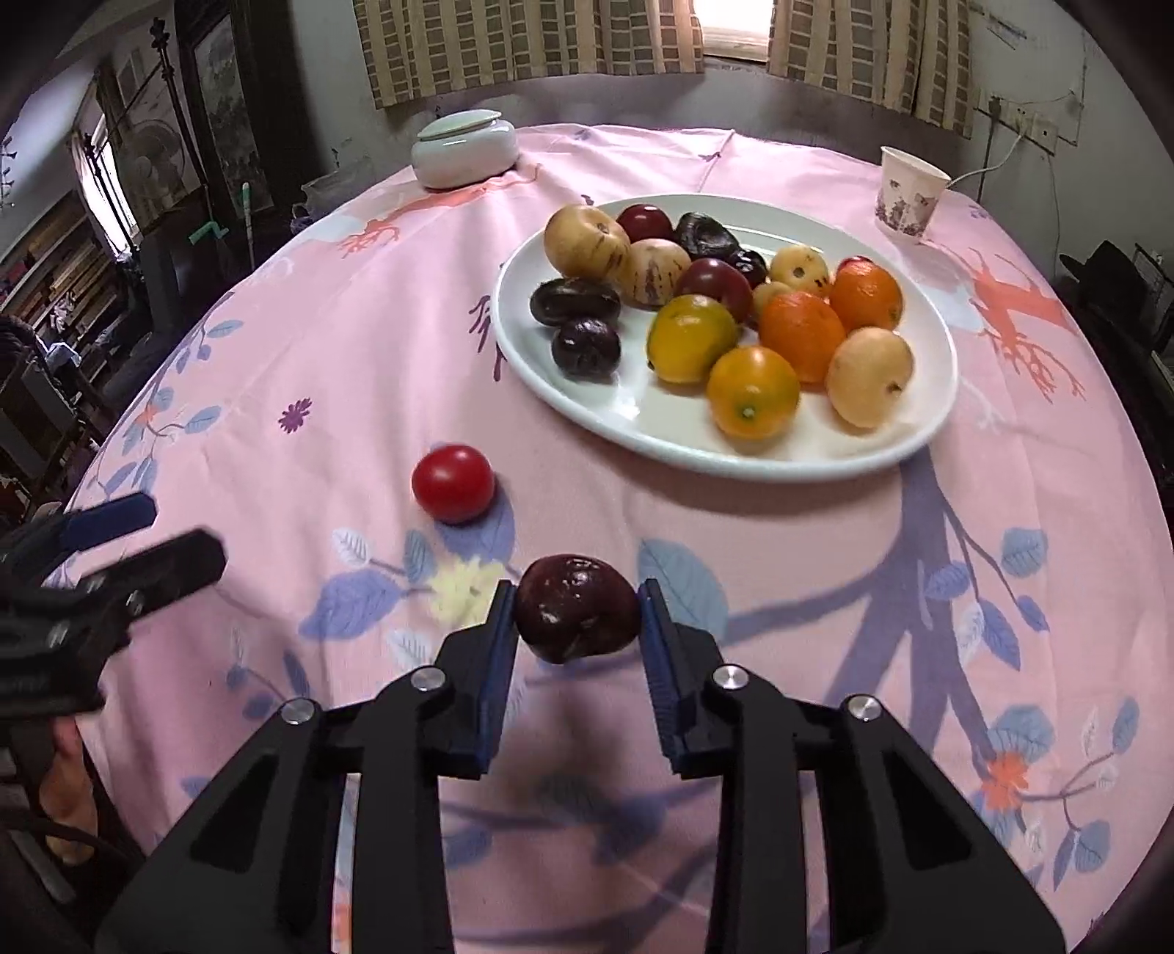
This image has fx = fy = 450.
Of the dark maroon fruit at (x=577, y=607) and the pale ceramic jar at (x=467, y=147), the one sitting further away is the pale ceramic jar.
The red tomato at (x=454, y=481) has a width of 3.2 centimeters.
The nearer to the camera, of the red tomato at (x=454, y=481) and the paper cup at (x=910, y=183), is the red tomato.
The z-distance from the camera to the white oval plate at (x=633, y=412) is 19.7 centimeters.
